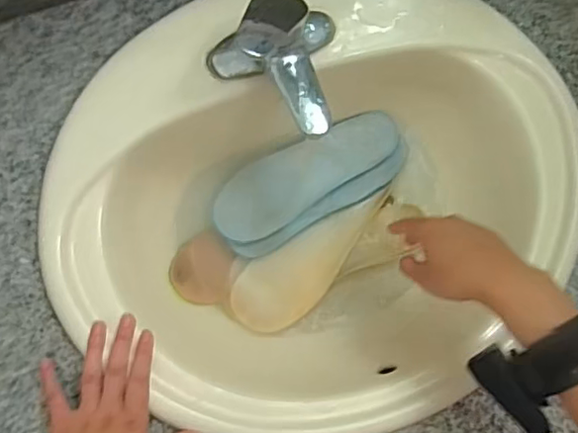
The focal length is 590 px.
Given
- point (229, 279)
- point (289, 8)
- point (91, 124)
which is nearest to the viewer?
point (289, 8)

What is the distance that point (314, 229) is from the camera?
662 mm

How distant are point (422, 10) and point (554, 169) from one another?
0.687 feet

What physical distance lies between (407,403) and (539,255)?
20.1 cm

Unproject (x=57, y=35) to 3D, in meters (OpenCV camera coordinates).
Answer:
(-0.223, -0.176, 0.573)

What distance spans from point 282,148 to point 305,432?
0.302m

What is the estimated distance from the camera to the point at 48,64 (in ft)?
1.865

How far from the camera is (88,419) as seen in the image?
19.33 inches

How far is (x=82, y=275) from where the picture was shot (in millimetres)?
537

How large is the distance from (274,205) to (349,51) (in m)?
0.185

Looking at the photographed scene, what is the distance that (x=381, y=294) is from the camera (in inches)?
26.18

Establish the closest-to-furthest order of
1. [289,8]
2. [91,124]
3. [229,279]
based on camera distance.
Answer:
[289,8] → [91,124] → [229,279]

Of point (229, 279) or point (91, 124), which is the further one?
point (229, 279)

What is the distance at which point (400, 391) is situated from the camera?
1.812ft

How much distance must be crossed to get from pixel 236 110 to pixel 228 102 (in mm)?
15

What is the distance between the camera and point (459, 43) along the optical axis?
23.39 inches

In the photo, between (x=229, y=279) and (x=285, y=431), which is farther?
(x=229, y=279)

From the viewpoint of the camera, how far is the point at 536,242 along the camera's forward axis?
1.933 feet

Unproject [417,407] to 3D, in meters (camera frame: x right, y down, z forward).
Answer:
(0.122, 0.182, 0.552)

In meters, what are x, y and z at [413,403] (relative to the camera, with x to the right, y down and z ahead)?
(0.118, 0.178, 0.552)

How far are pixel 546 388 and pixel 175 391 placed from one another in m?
0.308

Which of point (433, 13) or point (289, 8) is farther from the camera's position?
point (433, 13)

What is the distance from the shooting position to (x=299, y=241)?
0.658 metres
